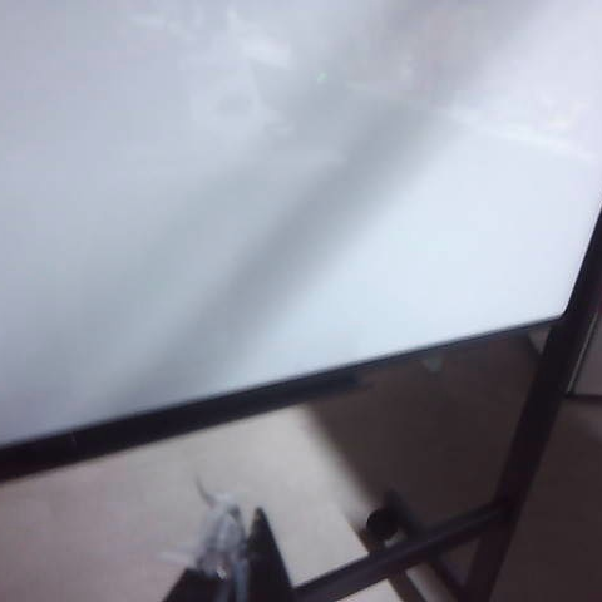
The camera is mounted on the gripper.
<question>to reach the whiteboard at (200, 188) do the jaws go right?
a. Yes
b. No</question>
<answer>b.</answer>
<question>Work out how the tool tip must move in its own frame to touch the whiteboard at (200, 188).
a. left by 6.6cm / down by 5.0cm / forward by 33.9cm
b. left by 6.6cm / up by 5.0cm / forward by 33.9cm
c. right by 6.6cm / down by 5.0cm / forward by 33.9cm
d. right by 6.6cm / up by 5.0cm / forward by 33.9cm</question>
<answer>a.</answer>
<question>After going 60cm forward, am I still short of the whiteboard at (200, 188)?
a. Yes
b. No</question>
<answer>b.</answer>
